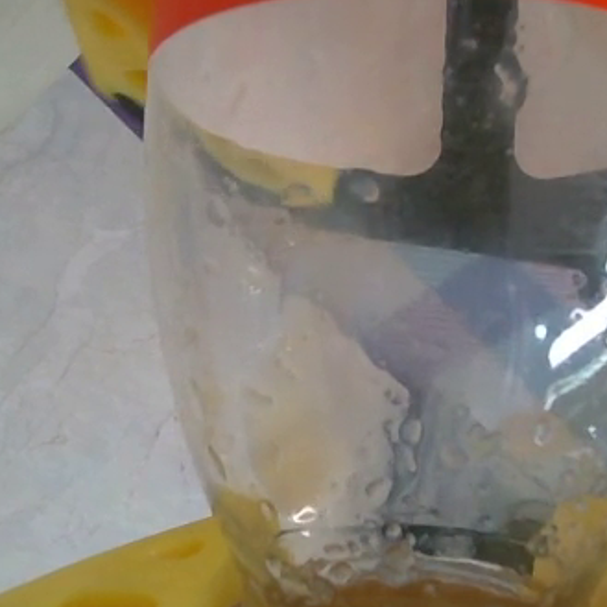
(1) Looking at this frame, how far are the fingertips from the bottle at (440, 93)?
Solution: About 6.3 cm.
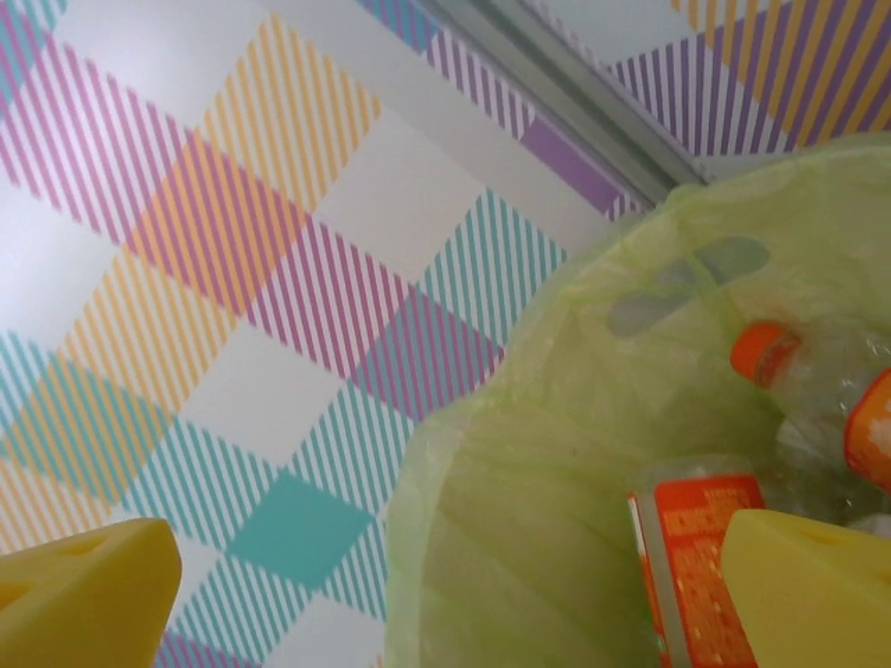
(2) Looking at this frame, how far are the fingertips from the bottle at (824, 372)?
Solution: About 23.2 cm.
